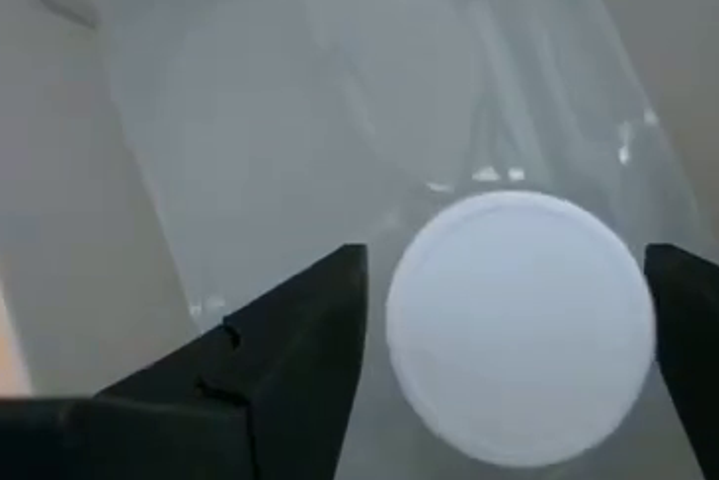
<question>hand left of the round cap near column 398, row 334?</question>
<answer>Nope.</answer>
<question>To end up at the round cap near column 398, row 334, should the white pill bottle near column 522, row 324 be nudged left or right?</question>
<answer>Left.</answer>
